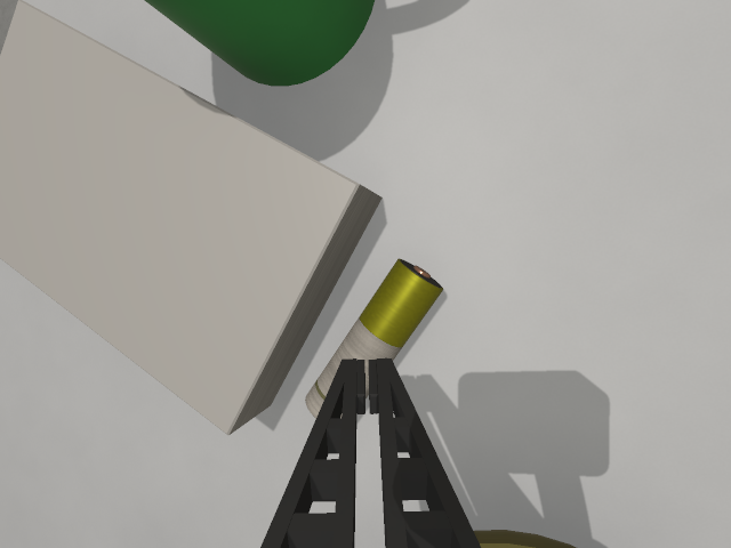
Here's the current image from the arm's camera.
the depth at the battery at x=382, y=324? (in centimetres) 14.8 centimetres
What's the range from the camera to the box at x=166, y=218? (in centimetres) 15.7 centimetres
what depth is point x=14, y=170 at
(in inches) 7.0 inches
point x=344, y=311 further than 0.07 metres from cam yep
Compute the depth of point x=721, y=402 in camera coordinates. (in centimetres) 13.7 centimetres
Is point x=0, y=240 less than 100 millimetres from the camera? nope
